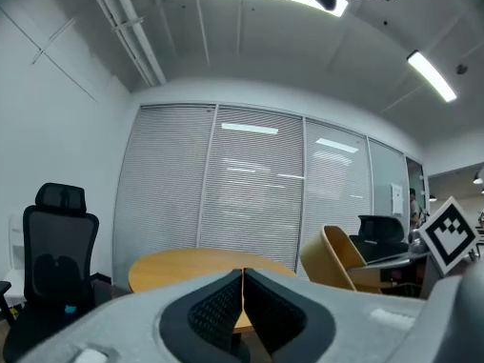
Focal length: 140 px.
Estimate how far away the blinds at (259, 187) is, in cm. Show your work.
Real size ≈ 109.0 cm
Opposite edges: (205, 180), (302, 193)
Size in pixels = √((302 - 205)² + (193 - 180)²) = 98 px
Distance = focal length · real size / size in pixels = 140 · 109.0 / 98 = 155.7 cm
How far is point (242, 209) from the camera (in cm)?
150.3
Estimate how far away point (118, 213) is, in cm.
136.8
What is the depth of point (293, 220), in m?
1.54
